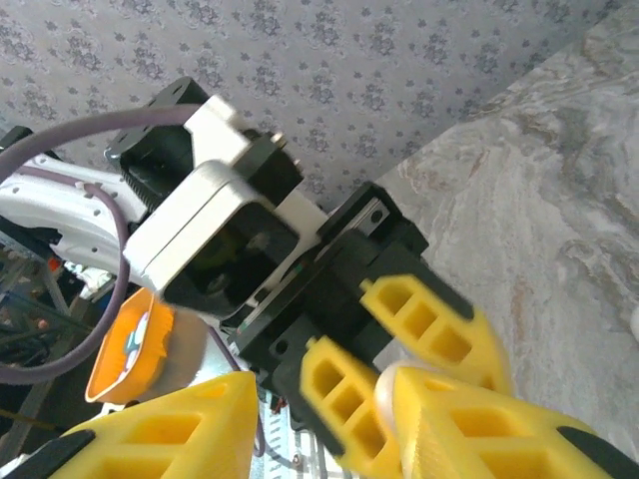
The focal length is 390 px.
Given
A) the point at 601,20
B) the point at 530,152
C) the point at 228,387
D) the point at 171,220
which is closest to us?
the point at 228,387

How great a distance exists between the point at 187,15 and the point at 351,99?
26.7cm

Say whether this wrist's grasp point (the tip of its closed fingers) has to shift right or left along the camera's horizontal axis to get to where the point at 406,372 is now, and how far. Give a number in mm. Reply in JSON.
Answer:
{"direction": "right", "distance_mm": 18}

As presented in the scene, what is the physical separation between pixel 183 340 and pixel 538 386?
2.053 feet

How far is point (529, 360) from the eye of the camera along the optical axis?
34.3 centimetres

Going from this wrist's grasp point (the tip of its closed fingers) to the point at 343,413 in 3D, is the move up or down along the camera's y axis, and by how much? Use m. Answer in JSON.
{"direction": "down", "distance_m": 0.023}

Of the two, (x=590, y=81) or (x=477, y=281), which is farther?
(x=590, y=81)

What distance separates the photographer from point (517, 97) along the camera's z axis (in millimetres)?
558

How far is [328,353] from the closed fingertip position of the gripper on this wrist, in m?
0.045

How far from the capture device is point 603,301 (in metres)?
0.332

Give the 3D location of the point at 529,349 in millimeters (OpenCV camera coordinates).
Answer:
(188, 99, 349)

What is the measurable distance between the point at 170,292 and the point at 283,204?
58 mm

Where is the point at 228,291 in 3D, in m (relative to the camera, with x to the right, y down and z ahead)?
(-0.031, 0.017, 0.129)

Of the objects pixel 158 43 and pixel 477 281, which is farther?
pixel 158 43

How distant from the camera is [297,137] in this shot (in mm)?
662

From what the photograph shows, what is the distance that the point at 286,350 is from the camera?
0.154 meters

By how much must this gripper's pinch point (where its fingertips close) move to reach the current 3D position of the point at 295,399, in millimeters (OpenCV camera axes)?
(-10, 21, 44)

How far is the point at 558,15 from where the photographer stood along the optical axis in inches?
22.84

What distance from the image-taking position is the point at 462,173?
53.7cm

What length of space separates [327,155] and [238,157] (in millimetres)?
579

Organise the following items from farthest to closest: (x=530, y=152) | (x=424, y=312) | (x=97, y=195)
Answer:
1. (x=530, y=152)
2. (x=97, y=195)
3. (x=424, y=312)

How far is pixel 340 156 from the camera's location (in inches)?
27.27

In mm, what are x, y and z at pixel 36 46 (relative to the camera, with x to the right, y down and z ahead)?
(-399, -272, 541)

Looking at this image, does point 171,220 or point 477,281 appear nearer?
point 171,220

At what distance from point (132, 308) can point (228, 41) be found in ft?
2.012

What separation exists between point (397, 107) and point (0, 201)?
545 mm

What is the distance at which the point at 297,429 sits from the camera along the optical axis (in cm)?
45.4
